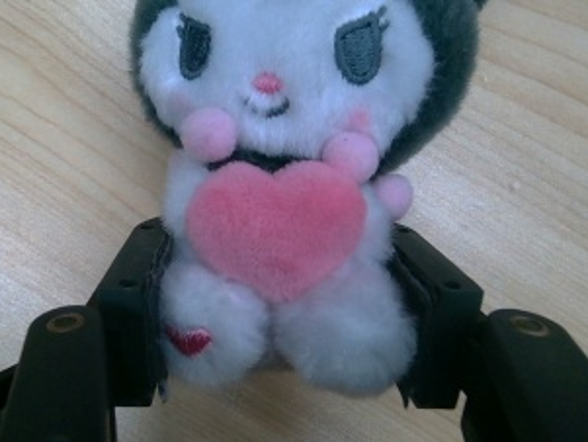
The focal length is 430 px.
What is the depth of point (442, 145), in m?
0.128
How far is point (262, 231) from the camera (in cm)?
6.6
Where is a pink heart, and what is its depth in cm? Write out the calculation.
Pixel: (274, 223)
Opposite edges: (206, 183), (347, 258)
Size in the image = √((347 - 206)² + (258 - 183)²) = 160 px
True size ≈ 2.6 cm
Depth = focal length × true size / size in the image = 430 × 2.6 / 160 = 7.0 cm
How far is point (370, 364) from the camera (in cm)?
6.7
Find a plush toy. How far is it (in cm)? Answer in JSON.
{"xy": [301, 90], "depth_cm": 6.8}
